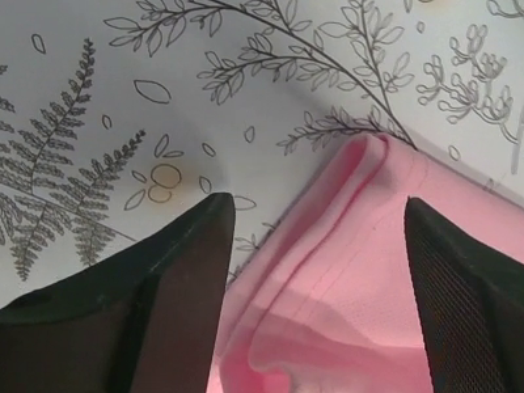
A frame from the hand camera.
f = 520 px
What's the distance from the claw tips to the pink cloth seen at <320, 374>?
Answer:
0.065 metres
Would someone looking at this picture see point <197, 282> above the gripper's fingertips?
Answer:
no
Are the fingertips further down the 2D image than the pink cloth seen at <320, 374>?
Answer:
no
